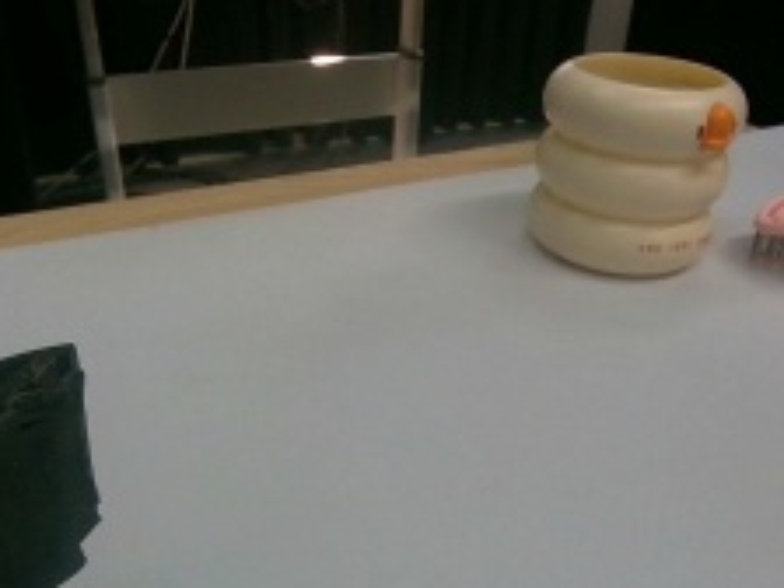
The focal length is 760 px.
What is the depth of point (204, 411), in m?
0.30
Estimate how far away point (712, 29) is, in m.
1.18
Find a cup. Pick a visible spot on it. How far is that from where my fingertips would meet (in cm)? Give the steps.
Where the fingertips would meet: pixel (456, 401), depth ≈ 11.4 cm
Cup: pixel (645, 113), depth ≈ 36.3 cm
Ahead = object depth − fingertip depth = 36.3 − 11.4 = 24.9 cm
Right of the fingertips ≈ 11.2 cm
Down from the fingertips ≈ -12.1 cm
Straight-line distance = √(ahead² + right² + down²) = √(24.9² + 11.2² + (-12.1)²) = 29.9 cm
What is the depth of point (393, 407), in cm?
30.7
